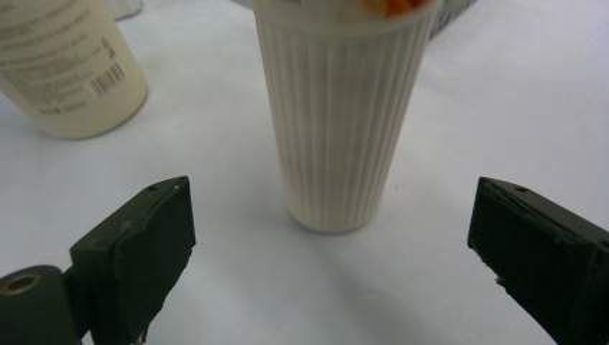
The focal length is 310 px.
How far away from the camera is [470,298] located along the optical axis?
14.3cm

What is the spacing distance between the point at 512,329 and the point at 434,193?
0.07 meters

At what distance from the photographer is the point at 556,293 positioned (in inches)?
2.62

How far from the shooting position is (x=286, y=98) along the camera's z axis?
10.1cm

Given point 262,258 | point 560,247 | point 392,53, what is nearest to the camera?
point 560,247

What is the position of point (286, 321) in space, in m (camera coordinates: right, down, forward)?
(-0.008, 0.068, 0.141)

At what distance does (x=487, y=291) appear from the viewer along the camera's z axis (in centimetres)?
14.4

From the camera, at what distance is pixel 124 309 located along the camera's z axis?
2.41 inches

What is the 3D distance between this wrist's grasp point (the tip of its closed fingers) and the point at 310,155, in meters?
0.01

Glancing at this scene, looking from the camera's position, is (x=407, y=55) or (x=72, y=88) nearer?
(x=407, y=55)

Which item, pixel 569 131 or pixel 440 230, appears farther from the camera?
pixel 569 131

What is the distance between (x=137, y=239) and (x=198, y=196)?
0.12 m

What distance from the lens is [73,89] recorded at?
18.4cm

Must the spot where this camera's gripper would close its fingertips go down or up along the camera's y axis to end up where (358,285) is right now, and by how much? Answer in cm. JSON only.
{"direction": "down", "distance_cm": 4.7}

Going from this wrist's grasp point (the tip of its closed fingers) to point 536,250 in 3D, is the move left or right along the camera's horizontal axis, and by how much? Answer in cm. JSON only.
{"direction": "right", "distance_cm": 4.4}

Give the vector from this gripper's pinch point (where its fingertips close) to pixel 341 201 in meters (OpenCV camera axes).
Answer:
(0.008, 0.007, 0.026)

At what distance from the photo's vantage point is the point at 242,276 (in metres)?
0.15

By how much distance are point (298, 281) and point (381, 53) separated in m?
0.11

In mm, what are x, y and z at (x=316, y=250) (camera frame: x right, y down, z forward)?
(7, 40, 160)

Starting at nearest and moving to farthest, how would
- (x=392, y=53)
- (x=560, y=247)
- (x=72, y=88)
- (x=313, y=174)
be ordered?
(x=560, y=247) → (x=392, y=53) → (x=313, y=174) → (x=72, y=88)

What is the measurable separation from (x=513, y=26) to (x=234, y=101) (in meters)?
0.24

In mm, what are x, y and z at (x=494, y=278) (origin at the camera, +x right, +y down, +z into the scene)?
(91, 50, 147)

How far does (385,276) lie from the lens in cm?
15.0

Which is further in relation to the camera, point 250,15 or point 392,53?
point 250,15

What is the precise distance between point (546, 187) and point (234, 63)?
0.23 metres

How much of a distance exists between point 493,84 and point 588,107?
0.06 m

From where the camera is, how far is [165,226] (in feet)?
0.25
